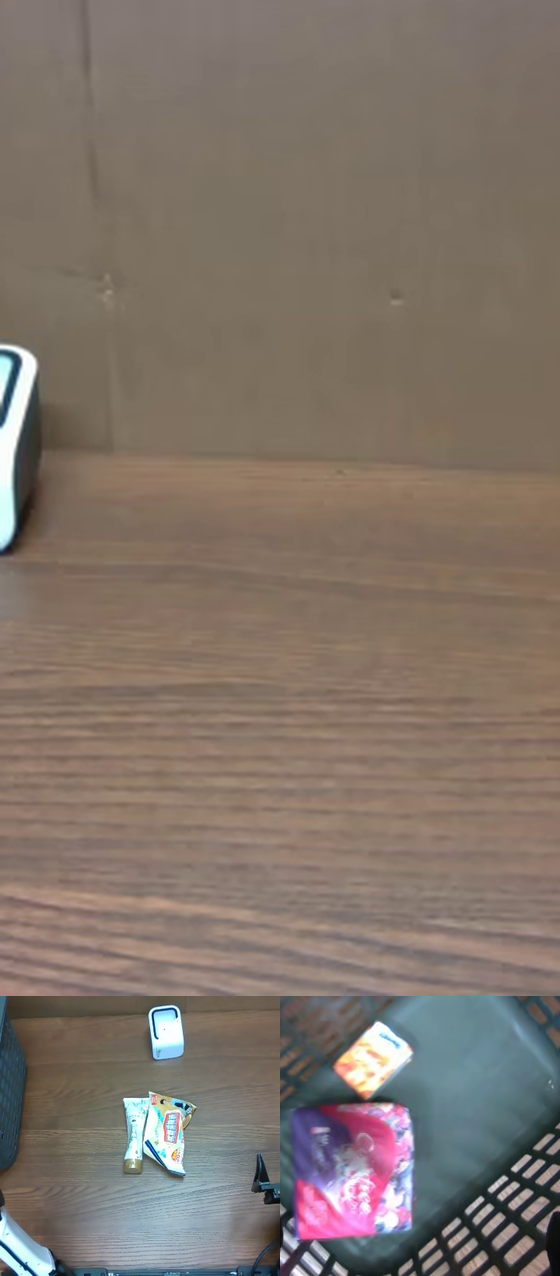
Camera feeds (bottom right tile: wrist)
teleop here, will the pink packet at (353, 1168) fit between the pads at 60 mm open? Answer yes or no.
No.
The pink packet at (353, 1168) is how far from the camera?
240 mm.
